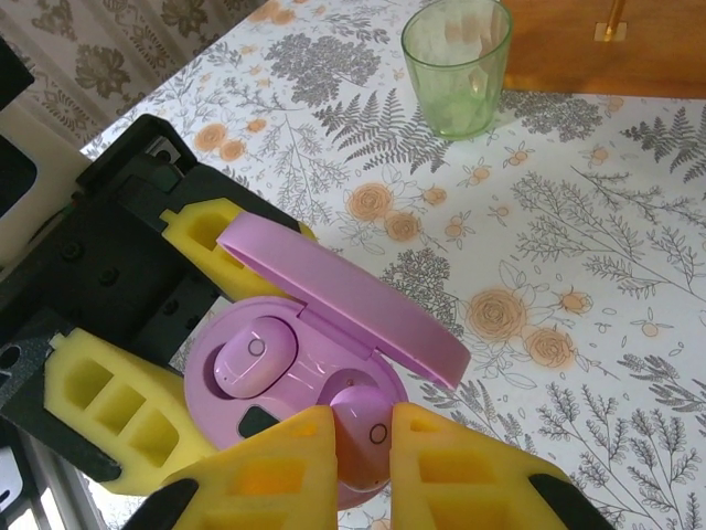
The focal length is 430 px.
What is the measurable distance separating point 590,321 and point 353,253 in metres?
0.185

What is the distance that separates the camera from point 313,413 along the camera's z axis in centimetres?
8.5

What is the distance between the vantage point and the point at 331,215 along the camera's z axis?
0.390 meters

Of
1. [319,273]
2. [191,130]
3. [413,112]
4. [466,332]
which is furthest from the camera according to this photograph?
[191,130]

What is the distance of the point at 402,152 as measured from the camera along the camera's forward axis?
40.3cm

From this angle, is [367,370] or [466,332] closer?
[367,370]

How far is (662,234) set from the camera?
0.309m

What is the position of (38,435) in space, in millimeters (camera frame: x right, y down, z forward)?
(-77, 41, 103)

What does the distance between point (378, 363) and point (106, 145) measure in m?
0.547

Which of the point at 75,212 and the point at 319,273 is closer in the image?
the point at 319,273

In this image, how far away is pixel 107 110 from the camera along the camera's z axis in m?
0.602

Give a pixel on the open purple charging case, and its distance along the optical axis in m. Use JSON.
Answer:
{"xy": [353, 304], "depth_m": 0.094}

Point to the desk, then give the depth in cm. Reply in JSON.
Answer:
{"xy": [596, 276], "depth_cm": 30.8}

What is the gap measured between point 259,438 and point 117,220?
92 mm

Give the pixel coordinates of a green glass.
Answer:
[456, 61]

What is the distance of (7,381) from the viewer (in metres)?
0.107

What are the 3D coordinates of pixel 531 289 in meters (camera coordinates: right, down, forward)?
(0.128, 0.018, 0.315)

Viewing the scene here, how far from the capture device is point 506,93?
0.405m

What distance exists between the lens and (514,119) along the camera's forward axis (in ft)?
1.277

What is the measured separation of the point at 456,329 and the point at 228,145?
0.316m
